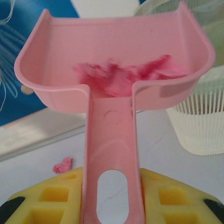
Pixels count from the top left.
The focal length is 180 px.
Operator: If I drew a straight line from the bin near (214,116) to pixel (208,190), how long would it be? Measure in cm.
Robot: 20.8 cm
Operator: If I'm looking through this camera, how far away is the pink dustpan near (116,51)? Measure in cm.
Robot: 16.8 cm
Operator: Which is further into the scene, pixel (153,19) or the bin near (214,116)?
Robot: The bin near (214,116)
